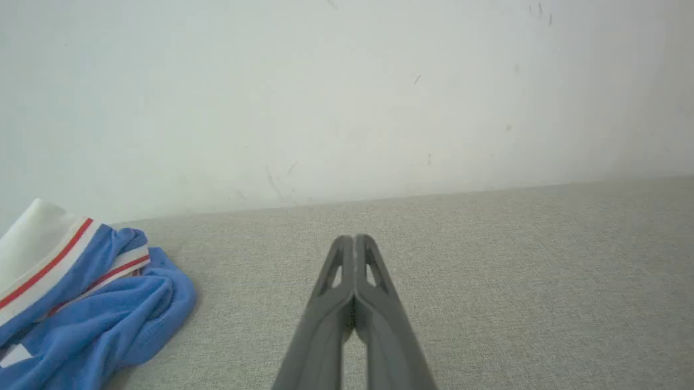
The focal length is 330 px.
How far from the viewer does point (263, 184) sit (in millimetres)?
548

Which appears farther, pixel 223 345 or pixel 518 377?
pixel 223 345

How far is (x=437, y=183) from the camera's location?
0.557 m

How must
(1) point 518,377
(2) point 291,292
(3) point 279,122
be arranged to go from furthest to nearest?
(3) point 279,122 → (2) point 291,292 → (1) point 518,377

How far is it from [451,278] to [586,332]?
105 millimetres

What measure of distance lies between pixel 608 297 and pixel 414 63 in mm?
352

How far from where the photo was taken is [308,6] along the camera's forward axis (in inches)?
16.16

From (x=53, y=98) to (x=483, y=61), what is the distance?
1.972 ft

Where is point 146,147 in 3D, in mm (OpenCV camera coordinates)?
(-302, -71, 508)

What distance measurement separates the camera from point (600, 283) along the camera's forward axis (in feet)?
0.867

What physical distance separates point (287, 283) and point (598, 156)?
56.3 centimetres

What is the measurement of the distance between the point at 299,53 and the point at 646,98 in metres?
0.539

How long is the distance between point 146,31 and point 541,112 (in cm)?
56.4

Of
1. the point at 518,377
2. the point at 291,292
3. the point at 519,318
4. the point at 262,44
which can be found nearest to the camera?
the point at 518,377

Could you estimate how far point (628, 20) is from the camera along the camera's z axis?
0.420 meters

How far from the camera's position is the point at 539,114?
1.620ft

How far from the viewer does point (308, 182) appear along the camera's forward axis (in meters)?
0.549

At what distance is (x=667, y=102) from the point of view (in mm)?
485

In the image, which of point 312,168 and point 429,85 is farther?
point 312,168

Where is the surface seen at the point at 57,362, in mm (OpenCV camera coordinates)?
(-187, 108, 211)

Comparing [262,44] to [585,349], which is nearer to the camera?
[585,349]

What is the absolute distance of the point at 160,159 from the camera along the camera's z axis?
20.42 inches

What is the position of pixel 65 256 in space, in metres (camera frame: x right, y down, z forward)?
(-0.224, 0.049, 0.266)
